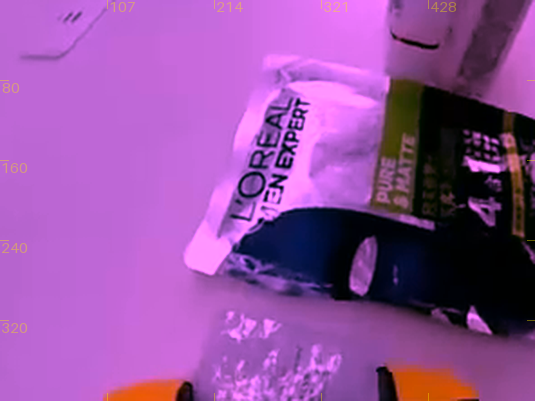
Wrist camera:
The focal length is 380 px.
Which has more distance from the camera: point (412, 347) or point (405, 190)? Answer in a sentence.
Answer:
I'd go with point (405, 190).
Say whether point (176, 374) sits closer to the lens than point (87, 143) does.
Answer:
Yes
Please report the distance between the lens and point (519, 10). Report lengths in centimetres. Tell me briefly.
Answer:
Roughly 11.6 centimeters from the viewpoint.
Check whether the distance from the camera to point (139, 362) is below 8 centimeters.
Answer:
No
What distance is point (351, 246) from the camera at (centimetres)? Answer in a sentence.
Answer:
The depth is 14.3 centimeters.
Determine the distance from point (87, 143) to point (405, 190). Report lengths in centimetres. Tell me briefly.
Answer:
Around 15.8 centimeters, point to point.
